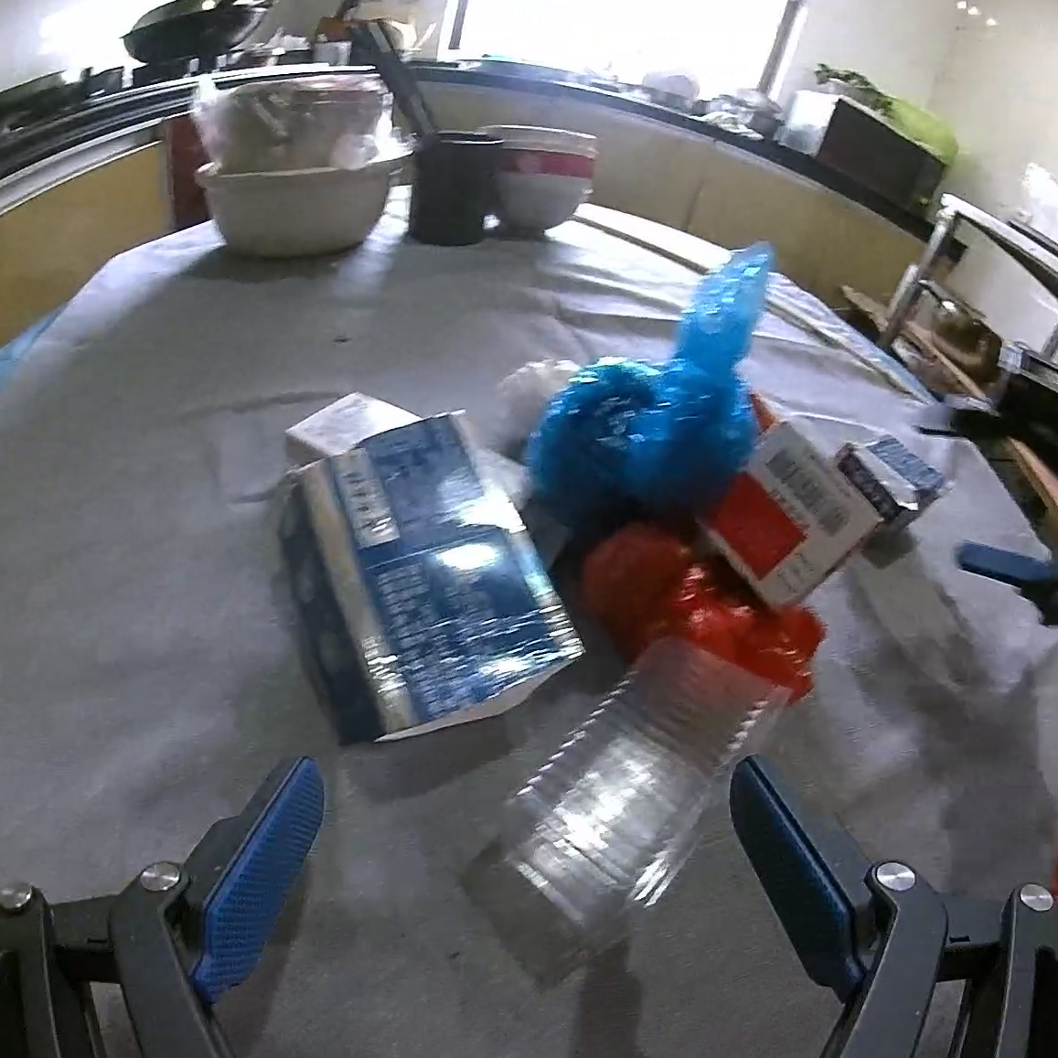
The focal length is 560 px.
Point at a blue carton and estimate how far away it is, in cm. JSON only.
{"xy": [430, 614], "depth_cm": 15.3}
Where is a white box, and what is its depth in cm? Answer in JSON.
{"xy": [790, 519], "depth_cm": 16.1}
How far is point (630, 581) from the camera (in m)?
0.18
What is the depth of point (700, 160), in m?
1.07
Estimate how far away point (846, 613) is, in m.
0.24
